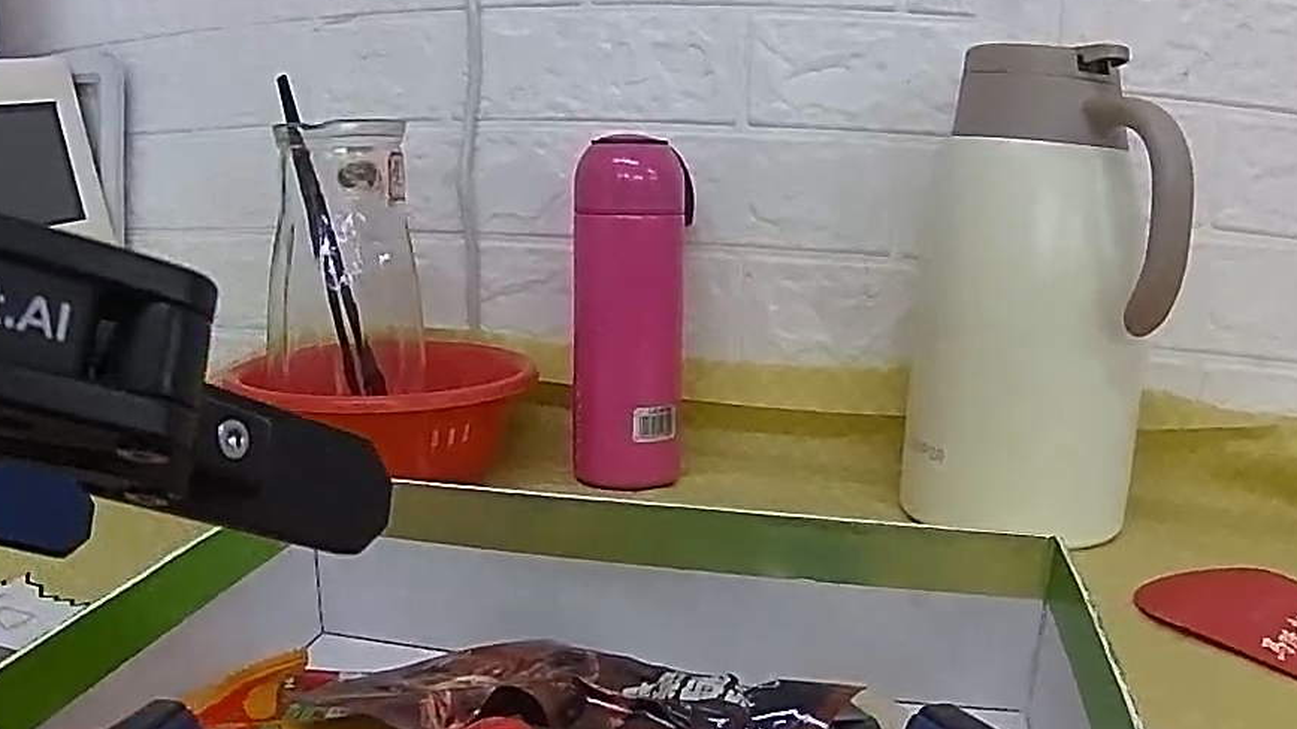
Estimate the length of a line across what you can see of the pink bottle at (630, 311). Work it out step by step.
Actual span ≈ 6.2 cm
Edge pixels: (574, 311), (683, 312)
Apparent span = √((683 - 574)² + (312 - 311)²) = 109 px
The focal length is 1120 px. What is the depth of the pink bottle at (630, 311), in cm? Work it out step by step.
Depth = focal length × actual span / apparent span = 1120 × 6.2 / 109 = 63.7 cm
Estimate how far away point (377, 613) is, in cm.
43.1
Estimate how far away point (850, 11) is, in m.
0.628
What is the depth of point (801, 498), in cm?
62.5
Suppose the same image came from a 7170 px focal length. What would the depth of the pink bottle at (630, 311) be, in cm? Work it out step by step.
Depth = focal length × actual span / apparent span = 7170 × 6.2 / 109 = 407.8 cm
